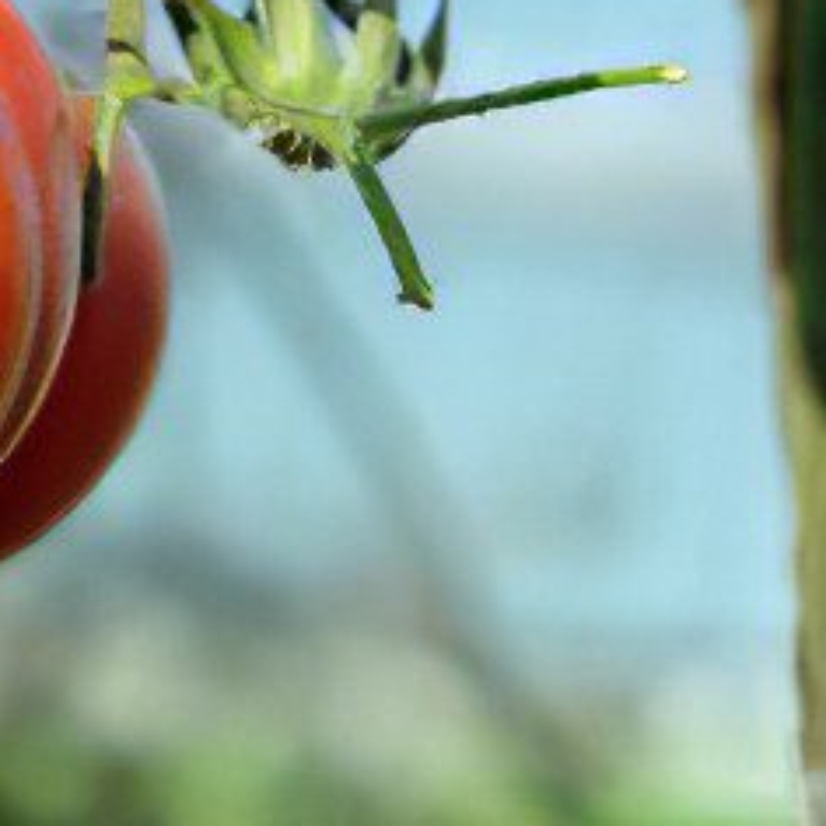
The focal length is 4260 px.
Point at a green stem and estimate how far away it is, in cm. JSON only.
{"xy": [516, 96], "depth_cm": 34.3}
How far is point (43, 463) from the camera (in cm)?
38.6
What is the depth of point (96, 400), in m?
0.387
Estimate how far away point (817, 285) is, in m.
0.508
